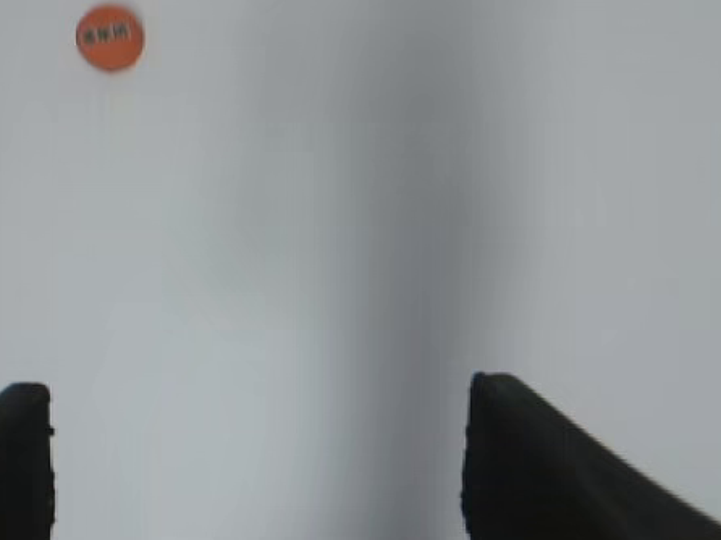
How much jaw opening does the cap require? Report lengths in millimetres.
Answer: about 32 mm
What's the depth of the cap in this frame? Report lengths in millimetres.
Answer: about 385 mm
